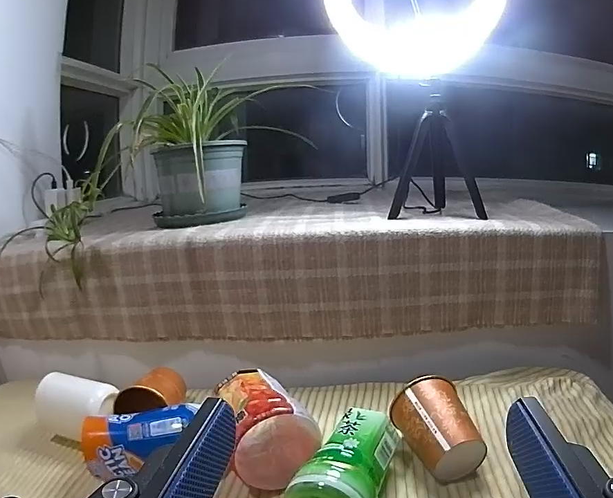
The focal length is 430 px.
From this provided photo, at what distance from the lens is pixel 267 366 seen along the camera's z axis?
0.523m

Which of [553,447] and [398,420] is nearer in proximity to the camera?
[553,447]

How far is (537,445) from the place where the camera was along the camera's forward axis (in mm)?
81

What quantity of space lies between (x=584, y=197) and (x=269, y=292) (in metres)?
1.155

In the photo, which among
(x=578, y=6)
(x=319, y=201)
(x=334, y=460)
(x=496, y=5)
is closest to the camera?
(x=334, y=460)

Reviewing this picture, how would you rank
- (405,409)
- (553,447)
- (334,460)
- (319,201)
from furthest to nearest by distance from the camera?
(319,201) → (405,409) → (334,460) → (553,447)

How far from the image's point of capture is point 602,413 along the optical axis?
1.164ft

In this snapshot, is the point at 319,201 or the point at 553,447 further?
the point at 319,201

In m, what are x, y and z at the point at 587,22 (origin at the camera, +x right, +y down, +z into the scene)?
(0.899, -0.807, 1.060)

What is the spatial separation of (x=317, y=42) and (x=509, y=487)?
1.167 meters

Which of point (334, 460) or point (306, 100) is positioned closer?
point (334, 460)

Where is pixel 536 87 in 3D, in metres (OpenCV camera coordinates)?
(0.692, -0.526, 1.122)

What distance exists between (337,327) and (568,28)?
1300 mm

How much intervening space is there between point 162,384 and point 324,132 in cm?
95.7

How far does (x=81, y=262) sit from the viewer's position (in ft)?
1.677

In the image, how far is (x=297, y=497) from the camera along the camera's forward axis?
0.850 feet

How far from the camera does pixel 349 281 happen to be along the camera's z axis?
48.6 cm

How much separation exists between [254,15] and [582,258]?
3.689ft

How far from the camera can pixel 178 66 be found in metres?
1.164

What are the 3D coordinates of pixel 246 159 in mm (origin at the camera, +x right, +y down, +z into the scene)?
(-184, -270, 1263)

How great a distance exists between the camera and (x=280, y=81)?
1170mm

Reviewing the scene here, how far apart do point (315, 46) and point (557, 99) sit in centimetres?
77.6

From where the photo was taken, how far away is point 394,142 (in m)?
1.183
